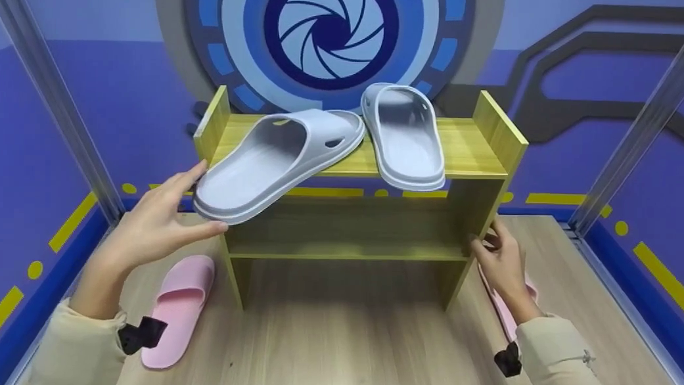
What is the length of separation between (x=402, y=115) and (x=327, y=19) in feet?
0.744

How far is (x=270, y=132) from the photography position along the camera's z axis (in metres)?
0.485

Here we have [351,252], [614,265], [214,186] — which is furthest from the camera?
[614,265]

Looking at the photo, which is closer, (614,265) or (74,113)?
(74,113)

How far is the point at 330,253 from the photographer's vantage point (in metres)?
0.577

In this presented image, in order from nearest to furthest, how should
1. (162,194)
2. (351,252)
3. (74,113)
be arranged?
(162,194), (351,252), (74,113)

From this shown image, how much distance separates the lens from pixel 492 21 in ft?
2.050

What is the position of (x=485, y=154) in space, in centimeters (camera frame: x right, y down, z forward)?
(20.4, -5.5, 50.4)

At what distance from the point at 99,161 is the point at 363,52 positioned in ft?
2.097

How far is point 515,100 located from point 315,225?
0.486 meters

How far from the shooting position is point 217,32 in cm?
62.1

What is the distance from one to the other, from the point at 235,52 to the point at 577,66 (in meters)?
0.657

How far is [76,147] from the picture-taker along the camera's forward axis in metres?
0.725

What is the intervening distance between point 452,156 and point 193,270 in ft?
1.776

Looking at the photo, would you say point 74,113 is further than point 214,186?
Yes

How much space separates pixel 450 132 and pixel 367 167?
0.166 metres

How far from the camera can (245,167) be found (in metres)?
0.434

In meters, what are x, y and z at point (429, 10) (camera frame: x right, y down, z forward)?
(0.152, -0.318, 0.609)

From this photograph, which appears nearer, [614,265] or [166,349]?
[166,349]

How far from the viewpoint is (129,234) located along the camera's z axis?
0.312 metres

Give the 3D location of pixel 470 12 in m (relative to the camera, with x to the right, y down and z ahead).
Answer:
(0.223, -0.315, 0.613)

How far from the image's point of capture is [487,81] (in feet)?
2.312

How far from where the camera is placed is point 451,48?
2.161 feet
